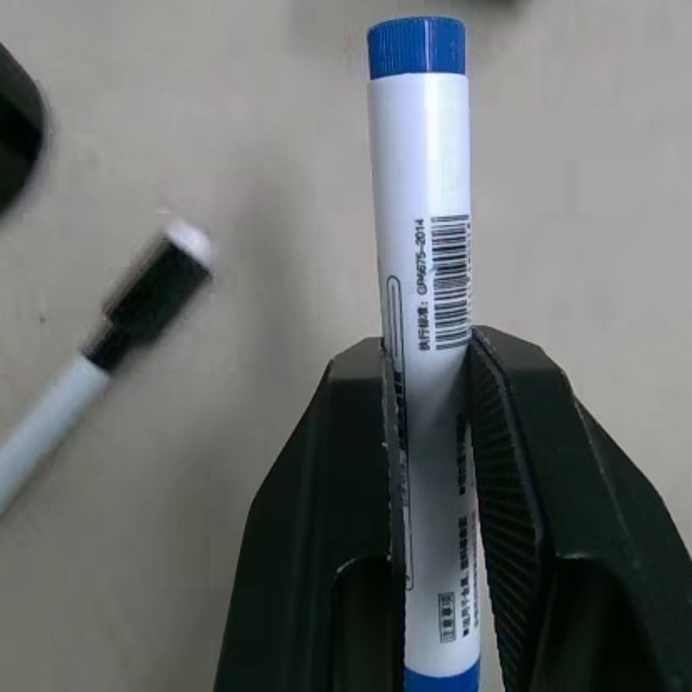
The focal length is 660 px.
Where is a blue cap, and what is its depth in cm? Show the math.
Position in the image: (421, 44)
Opposite edges: (369, 49), (464, 44)
Apparent size = √((464 - 369)² + (49 - 44)²) = 95 px
Actual size ≈ 1.3 cm
Distance from the camera = focal length × actual size / apparent size = 660 × 1.3 / 95 = 9.0 cm
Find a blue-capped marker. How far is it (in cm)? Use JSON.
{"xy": [421, 109], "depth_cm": 8.6}
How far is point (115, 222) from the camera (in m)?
0.175
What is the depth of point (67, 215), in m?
0.178
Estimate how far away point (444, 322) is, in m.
0.090
